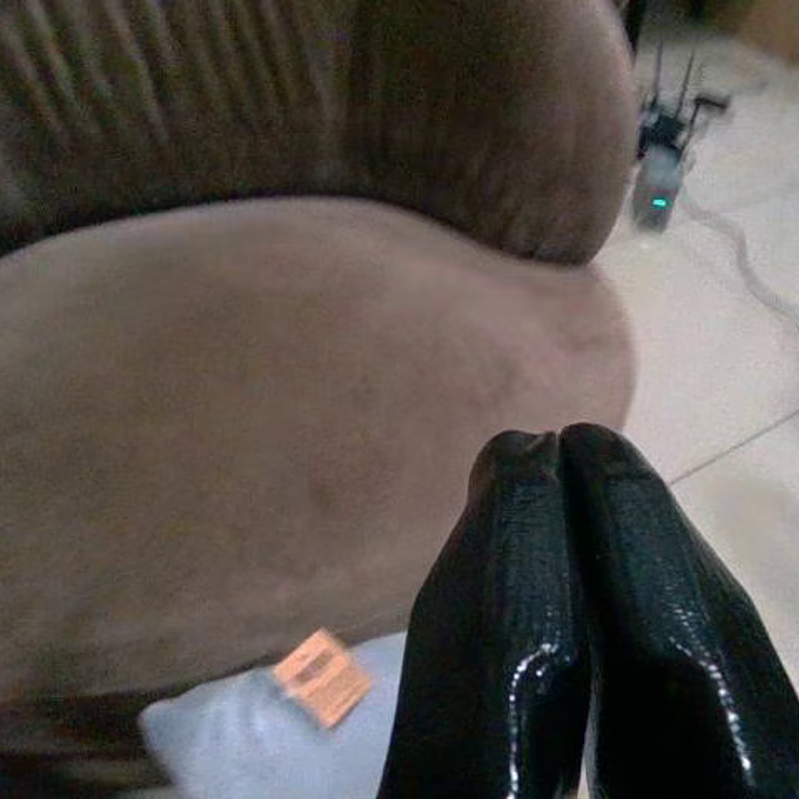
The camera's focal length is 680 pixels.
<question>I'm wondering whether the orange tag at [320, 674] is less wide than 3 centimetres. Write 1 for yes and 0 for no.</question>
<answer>0</answer>
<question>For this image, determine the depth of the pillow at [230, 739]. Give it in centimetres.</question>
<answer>The depth is 39.3 centimetres.</answer>
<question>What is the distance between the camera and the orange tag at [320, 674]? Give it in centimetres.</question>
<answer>Roughly 41.4 centimetres from the viewpoint.</answer>
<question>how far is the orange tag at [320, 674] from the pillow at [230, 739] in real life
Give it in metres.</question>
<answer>I'd say 0.059 metres.</answer>
